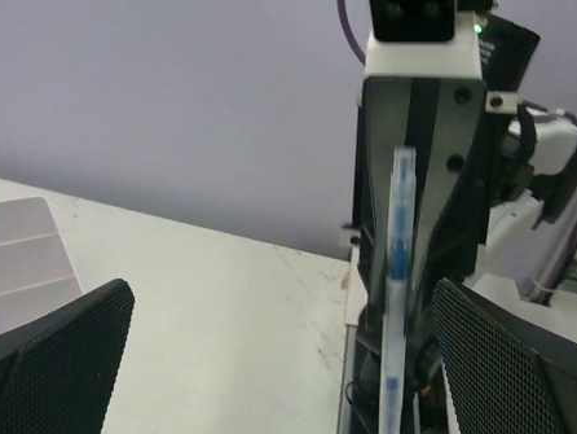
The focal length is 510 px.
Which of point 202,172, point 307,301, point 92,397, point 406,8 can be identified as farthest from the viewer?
point 202,172

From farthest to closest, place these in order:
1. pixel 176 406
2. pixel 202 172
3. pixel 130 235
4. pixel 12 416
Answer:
pixel 202 172, pixel 130 235, pixel 176 406, pixel 12 416

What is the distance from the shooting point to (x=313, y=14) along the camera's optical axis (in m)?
0.67

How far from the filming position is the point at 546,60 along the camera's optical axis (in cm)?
64.6

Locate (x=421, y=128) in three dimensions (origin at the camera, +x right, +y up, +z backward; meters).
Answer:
(0.061, 0.040, -0.232)

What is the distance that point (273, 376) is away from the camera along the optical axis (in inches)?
22.77

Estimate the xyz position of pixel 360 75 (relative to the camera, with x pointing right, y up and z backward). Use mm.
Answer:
(99, 193, -694)

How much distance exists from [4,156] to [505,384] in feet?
3.06

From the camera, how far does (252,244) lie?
791 millimetres

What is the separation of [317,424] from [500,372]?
47.3cm

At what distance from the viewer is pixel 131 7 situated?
70.4 cm

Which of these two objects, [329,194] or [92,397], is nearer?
[92,397]

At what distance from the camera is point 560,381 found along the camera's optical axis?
77 mm

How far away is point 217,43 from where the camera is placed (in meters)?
0.71

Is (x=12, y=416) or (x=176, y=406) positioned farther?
(x=176, y=406)

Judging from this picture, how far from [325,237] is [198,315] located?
27.3 centimetres

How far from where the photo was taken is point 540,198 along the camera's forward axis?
1.833 feet

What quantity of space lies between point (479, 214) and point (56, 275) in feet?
1.51

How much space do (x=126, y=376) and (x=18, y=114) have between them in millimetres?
501

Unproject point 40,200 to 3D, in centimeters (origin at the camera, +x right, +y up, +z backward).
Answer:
(-27.5, 1.8, -56.7)

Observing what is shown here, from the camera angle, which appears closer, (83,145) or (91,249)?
(91,249)

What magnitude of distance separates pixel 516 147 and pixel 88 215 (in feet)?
2.08

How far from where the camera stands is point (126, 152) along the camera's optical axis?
2.675 feet
